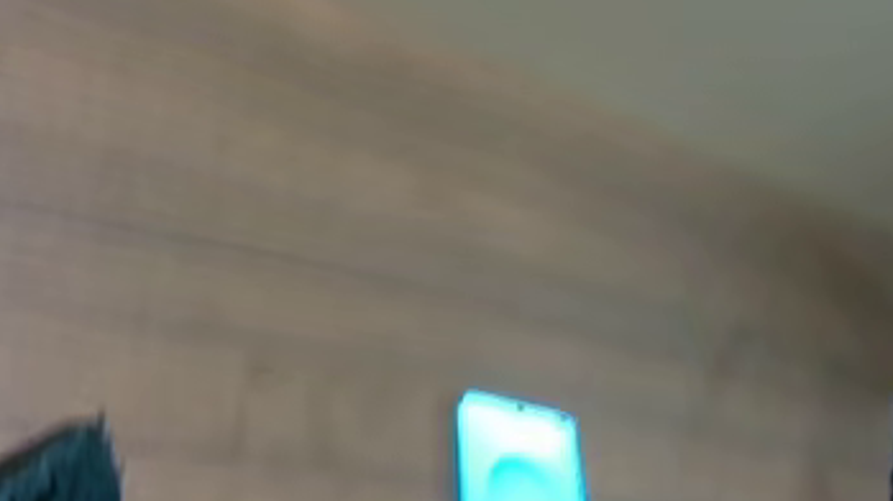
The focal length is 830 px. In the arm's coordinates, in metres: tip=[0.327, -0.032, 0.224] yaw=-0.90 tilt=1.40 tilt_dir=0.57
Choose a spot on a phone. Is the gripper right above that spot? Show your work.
Phone: at (523, 484)
Where the gripper would land: below the picture
Error right in the picture ≈ 0.138 m
Error up in the picture ≈ 0.162 m
Picture right, in the arm's axes = (cos(yaw), sin(yaw)) = (cos(-0.90), sin(-0.90)) = (0.622, -0.783)
Picture up, in the arm's axes = (-sin(yaw), cos(yaw)) = (0.783, 0.622)
Move = error right × picture right + error up × picture up = 0.138 × (0.622, -0.783) + 0.162 × (0.783, 0.622) = (0.213, -0.007) m
Target = tip + move = (0.327, -0.032) + (0.213, -0.007) = (0.540, -0.039) m
Distance to move = √(0.213² + (-0.007)²) = 0.213 m
Lined up (within 0.02 m)? 0.213 ≥ 0.02, so no
